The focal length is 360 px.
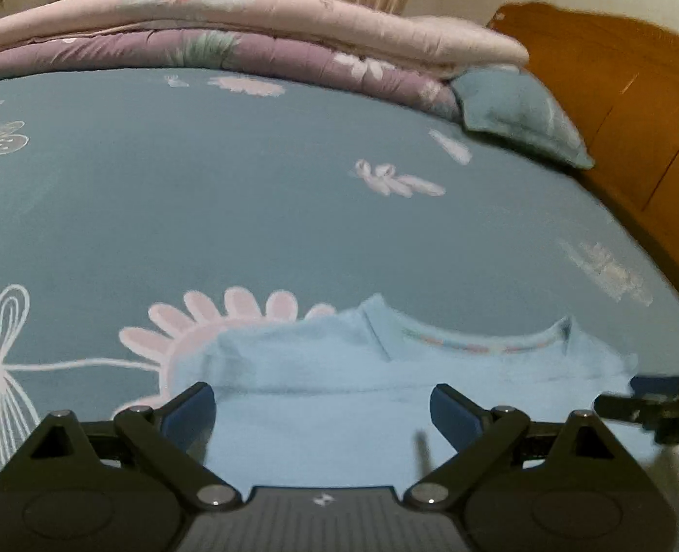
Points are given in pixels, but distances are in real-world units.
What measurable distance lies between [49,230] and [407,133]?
55.8 centimetres

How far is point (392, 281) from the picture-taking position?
0.265 m

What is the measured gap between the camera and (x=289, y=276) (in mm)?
237

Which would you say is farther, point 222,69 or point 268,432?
point 222,69

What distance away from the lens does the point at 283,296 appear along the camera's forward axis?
22.2 centimetres

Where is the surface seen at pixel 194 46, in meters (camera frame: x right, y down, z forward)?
(-0.301, -0.500, 0.619)

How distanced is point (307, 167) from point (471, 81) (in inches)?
26.20

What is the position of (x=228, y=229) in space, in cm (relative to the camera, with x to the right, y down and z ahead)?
(-8.1, -3.5, 25.7)

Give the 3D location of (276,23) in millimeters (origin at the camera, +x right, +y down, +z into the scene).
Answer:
(-129, -556, 644)

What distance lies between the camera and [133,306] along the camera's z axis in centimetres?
18.1

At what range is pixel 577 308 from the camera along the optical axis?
330 mm

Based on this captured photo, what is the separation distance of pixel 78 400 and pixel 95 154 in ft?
0.917

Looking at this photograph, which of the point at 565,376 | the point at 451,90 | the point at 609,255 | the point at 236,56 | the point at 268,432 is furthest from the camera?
the point at 451,90

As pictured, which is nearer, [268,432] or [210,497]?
[210,497]

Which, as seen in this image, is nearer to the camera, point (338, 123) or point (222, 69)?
point (338, 123)

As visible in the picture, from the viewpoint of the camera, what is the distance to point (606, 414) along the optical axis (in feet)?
0.617

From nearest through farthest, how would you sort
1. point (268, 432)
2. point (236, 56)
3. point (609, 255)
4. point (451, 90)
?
point (268, 432)
point (609, 255)
point (236, 56)
point (451, 90)

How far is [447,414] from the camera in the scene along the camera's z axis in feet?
0.386

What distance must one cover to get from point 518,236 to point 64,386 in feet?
1.519

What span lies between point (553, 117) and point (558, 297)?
701mm

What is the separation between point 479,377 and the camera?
8.34 inches

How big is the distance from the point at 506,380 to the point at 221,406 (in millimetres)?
177

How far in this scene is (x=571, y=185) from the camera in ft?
2.614
